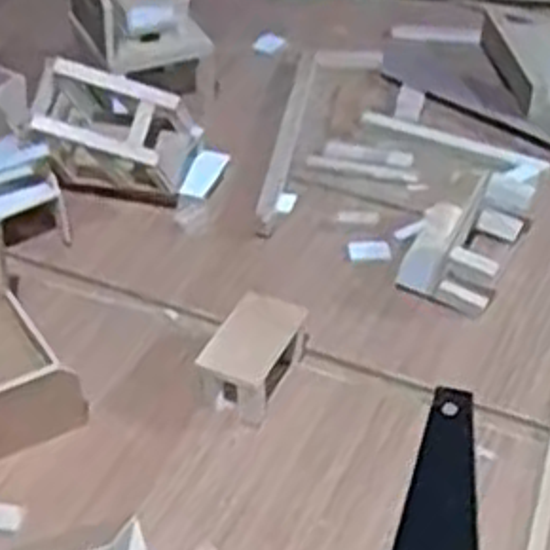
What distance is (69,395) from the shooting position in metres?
0.930

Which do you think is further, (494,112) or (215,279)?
(494,112)

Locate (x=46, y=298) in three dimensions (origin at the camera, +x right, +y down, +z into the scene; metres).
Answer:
(-0.213, 0.022, 1.055)

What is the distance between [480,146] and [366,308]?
0.951 ft

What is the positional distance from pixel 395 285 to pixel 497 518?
0.278 metres

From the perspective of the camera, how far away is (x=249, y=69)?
4.499ft

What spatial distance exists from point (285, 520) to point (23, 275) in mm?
364

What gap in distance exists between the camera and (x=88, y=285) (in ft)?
3.564

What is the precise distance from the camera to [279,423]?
95.4 centimetres

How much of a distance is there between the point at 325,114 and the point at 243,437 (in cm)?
48.8

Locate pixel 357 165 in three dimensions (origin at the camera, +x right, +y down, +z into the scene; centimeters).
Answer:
(8.8, -11.6, 123.9)

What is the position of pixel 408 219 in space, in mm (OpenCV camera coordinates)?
(136, -56, 1170)

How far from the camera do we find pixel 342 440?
0.942 meters

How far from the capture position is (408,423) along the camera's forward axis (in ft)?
3.133

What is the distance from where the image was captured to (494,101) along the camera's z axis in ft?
4.299

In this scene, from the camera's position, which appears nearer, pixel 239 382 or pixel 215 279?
pixel 239 382

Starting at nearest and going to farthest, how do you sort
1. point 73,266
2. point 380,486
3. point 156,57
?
point 380,486 → point 73,266 → point 156,57

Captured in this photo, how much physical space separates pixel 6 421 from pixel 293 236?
37.3 cm

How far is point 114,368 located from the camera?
0.992 m

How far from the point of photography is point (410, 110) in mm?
1312

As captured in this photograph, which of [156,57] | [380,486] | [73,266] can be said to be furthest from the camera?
[156,57]

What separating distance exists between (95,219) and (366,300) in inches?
11.46

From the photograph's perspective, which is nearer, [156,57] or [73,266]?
[73,266]
